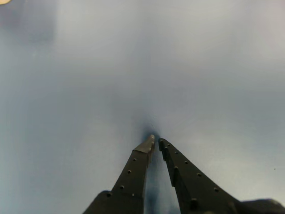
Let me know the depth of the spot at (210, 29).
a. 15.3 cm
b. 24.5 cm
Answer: a
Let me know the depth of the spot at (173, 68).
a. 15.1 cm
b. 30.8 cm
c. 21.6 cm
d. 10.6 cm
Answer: a
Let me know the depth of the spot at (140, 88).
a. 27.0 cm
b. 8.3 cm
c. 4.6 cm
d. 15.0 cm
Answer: d
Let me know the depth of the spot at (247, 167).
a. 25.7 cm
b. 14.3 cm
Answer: b
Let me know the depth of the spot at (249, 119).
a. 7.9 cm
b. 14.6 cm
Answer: b
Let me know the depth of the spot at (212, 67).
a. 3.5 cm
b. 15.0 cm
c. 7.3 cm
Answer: b
